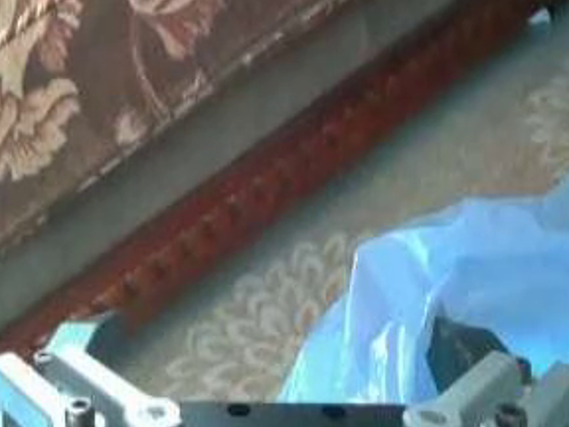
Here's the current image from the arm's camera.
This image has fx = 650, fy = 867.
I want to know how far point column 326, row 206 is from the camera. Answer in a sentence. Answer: The camera sees point column 326, row 206 at a depth of 1039 millimetres.
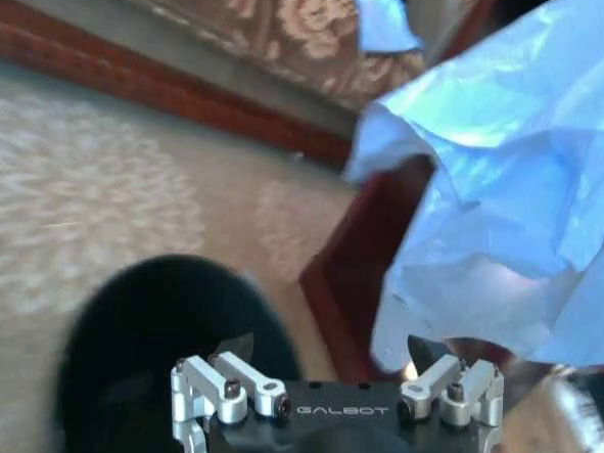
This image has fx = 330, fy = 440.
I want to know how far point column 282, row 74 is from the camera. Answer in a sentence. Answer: The camera sees point column 282, row 74 at a depth of 801 millimetres.
